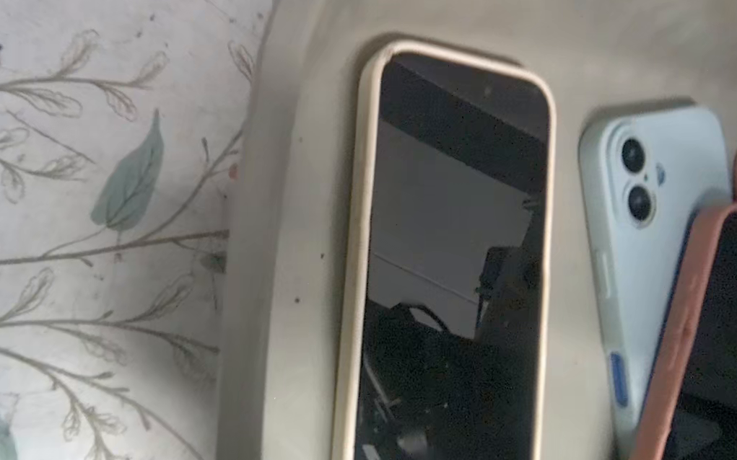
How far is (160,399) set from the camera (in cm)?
13.6

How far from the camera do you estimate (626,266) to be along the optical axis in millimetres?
206

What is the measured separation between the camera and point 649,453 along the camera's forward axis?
201 mm

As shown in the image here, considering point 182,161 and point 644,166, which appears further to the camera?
point 644,166

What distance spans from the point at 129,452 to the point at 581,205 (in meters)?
0.183

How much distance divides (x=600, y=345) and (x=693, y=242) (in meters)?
0.057

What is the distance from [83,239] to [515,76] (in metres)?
0.150

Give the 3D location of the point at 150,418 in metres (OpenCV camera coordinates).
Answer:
(-0.064, 0.051, 0.135)

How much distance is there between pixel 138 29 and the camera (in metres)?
0.135

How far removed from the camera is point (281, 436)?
0.145 meters

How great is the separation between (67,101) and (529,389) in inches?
6.80

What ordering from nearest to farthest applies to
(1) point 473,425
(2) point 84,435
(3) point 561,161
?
(2) point 84,435
(1) point 473,425
(3) point 561,161

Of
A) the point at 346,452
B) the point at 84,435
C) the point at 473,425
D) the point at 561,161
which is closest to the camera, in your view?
the point at 84,435

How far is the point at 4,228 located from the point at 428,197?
0.124 metres

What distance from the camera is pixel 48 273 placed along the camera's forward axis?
12.4 centimetres

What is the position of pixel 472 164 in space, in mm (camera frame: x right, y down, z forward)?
(34, -21, 169)

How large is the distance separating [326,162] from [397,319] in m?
0.052

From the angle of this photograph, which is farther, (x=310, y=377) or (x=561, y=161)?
(x=561, y=161)

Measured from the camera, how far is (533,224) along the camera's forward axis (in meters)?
0.181

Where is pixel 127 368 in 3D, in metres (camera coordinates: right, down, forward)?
(-0.070, 0.037, 0.132)

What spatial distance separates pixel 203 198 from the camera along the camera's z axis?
14.2cm

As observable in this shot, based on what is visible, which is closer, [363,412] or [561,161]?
[363,412]

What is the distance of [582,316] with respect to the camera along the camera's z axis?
0.205 metres
